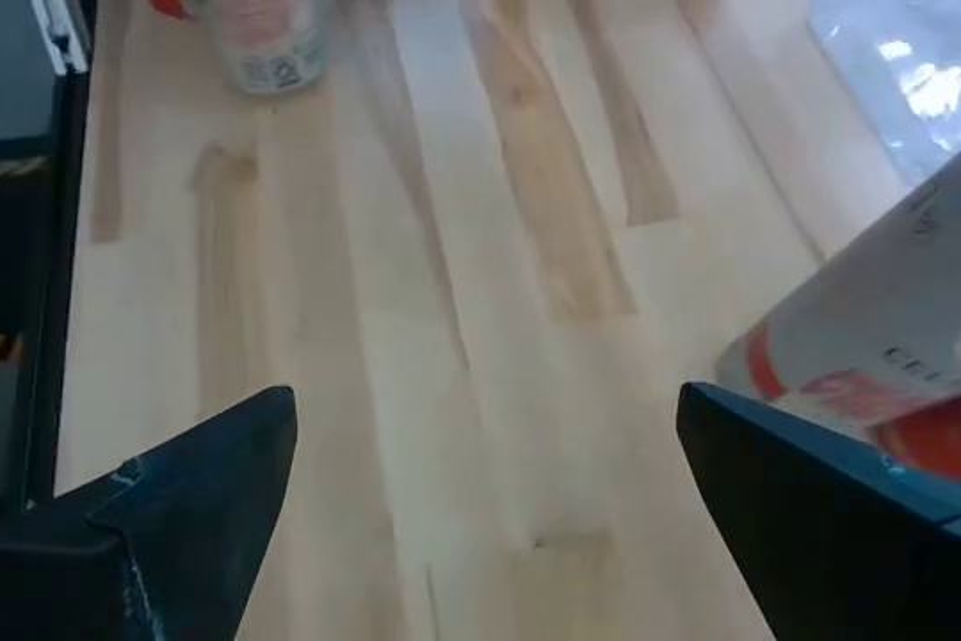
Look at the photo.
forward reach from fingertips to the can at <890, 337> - 6 centimeters
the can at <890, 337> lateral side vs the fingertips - Right
